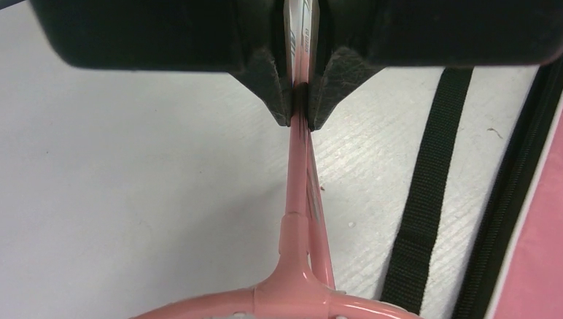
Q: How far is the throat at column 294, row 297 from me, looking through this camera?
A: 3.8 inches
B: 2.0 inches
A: A
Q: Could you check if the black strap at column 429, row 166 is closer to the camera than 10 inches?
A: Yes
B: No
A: A
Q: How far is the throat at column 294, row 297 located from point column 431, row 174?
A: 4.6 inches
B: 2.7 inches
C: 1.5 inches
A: A
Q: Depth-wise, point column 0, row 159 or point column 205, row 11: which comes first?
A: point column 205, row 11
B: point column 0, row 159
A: A
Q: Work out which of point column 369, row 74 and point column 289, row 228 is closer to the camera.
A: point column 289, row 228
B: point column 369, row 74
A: B
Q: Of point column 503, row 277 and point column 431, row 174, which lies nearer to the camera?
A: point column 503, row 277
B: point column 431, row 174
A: A
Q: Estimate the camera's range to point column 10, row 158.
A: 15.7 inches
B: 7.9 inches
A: B
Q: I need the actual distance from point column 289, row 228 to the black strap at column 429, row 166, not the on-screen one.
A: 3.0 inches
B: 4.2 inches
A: B
